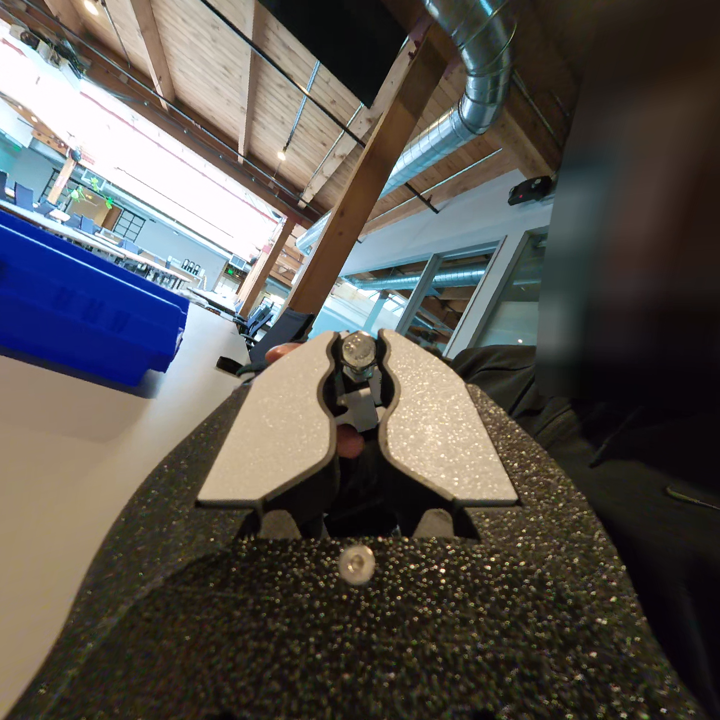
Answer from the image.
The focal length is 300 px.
Prompt: Depth reading at point (159, 474) (centimeters)? Digits only.
Response: 6.8

Prompt: What depth does the camera see point (360, 419) at (centimeters)? Digits only.
Response: 18.5

Prompt: Depth reading at point (631, 507) (centimeters)? Digits only.
Response: 20.7

